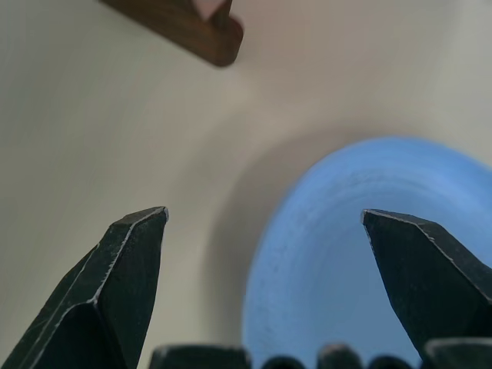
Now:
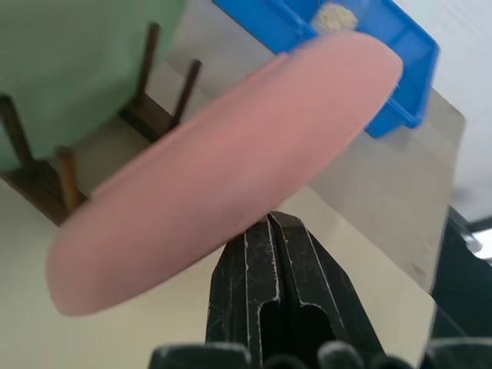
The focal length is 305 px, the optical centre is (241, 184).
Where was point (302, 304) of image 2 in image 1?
on the gripper
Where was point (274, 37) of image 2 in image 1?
out of view
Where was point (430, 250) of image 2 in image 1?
out of view
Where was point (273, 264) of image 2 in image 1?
on the gripper
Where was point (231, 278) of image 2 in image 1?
on the gripper
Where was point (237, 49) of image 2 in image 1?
out of view
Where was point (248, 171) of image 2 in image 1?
out of view
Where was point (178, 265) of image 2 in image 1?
moved
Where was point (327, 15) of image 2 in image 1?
out of view
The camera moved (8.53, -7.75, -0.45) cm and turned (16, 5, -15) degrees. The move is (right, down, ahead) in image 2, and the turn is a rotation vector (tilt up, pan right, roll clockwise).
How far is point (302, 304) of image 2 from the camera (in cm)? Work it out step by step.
Same point in image 1: it moves with the camera, so can't triangulate
Depth by eye ≈ 5.8 cm
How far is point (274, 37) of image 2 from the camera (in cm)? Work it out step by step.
Same point in image 1: out of view, so can't triangulate
Depth by eye ≈ 35.6 cm
